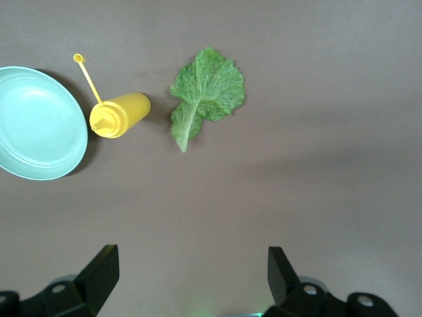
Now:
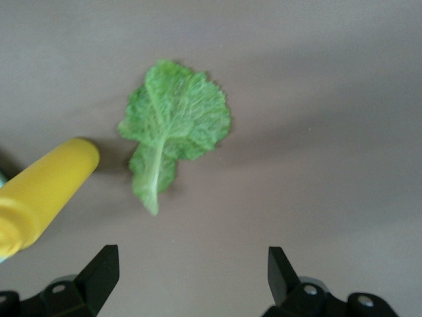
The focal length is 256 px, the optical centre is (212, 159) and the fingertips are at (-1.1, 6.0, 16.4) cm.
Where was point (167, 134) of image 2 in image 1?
[202, 97]
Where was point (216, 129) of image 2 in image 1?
[234, 100]
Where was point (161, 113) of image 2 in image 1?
[201, 81]
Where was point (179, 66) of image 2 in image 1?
[217, 54]
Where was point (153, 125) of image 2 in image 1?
[193, 90]
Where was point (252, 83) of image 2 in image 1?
[262, 73]
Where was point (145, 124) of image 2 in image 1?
[187, 89]
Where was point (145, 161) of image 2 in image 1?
[183, 113]
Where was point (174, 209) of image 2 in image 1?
[194, 155]
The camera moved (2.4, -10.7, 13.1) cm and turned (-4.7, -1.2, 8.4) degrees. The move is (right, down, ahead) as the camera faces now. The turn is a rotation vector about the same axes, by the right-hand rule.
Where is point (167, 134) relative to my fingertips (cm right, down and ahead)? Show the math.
In image 1: (202, 97)
Lens distortion: small
Corrected for the turn = (202, 97) rotated by (4.7, 1.2, -8.4) degrees = (196, 76)
Disparity in y = 76 − 134 = -58 px
Pixels from centre = 76 − 159 = -83 px
Depth = (focal length × move down − pixels from centre × move ahead) / disparity = (256 × (-10.7) − (-83) × 13.1) / (-58) = (-2739.2 − (-1087.3)) / (-58) = -1651.9 / (-58) = 28.5 cm
Right of the camera = (x − centre x) × depth / focal length = (167 − 212) × 28.5 / 256 = -5.0 cm
Down from the camera = (y − centre y) × depth / focal length = (134 − 159) × 28.5 / 256 = -2.8 cm
Offset = (right, down, depth) − fingertips = (-5.0, -2.8, 28.5) − (-1.1, 6.0, 16.4) = (-3.9, -8.8, 12.1) cm
Between the fingers? no
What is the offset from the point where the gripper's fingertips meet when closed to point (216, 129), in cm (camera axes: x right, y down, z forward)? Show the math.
In image 1: (234, 100)
Lens distortion: small
Corrected for the turn = (234, 100) rotated by (4.7, 1.2, -8.4) degrees = (229, 74)
Disparity in y = 74 − 129 = -55 px
Pixels from centre = 74 − 159 = -85 px
Depth = (focal length × move down − pixels from centre × move ahead) / disparity = (256 × (-10.7) − (-85) × 13.1) / (-55) = (-2739.2 − (-1113.5)) / (-55) = -1625.7 / (-55) = 29.6 cm
Right of the camera = (x − centre x) × depth / focal length = (216 − 212) × 29.6 / 256 = 0.5 cm
Down from the camera = (y − centre y) × depth / focal length = (129 − 159) × 29.6 / 256 = -3.5 cm
Offset = (right, down, depth) − fingertips = (0.5, -3.5, 29.6) − (-1.1, 6.0, 16.4) = (1.6, -9.5, 13.2) cm
Between the fingers? no
